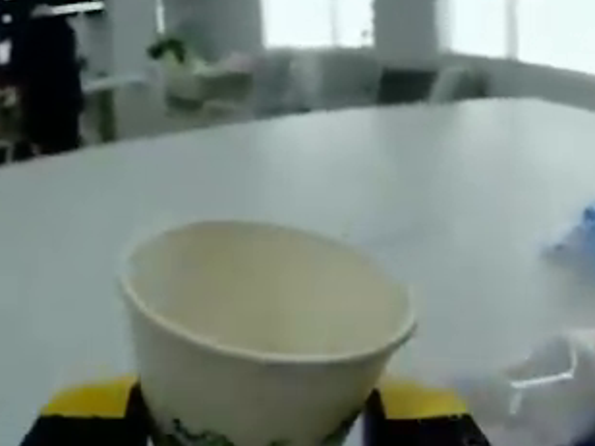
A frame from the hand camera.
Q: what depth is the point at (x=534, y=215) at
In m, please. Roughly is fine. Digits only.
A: 0.43
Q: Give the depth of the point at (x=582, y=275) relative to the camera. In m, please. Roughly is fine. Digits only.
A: 0.30
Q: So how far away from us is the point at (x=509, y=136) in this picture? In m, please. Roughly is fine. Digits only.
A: 0.85
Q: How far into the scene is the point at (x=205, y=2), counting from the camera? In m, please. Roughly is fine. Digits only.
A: 4.94
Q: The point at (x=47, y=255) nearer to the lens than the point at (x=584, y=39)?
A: Yes.
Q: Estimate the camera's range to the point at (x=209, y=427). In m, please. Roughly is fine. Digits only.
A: 0.08
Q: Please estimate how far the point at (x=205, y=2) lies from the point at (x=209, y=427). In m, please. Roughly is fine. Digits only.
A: 5.87
